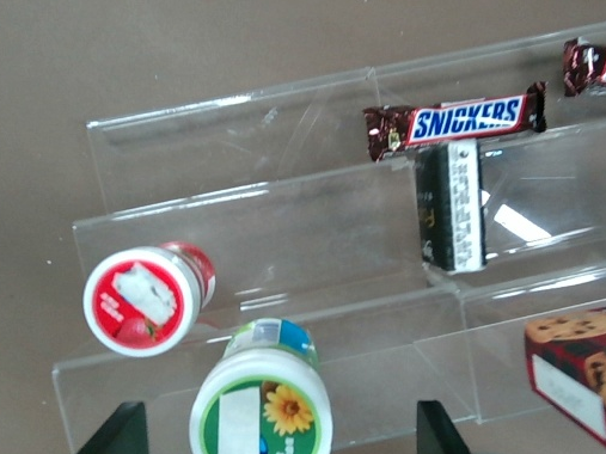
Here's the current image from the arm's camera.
(1) Looking at this photo, what's the depth of the green gum at (259, 423) in centimetres? Answer "NOT_FOUND" if you can't see it.
Solution: 16.9
(2) Measure the straight-line distance from point (385, 269) to point (532, 145). In centimetres, please.
Solution: 14.6
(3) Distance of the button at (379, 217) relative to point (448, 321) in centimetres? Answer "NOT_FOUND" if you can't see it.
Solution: NOT_FOUND
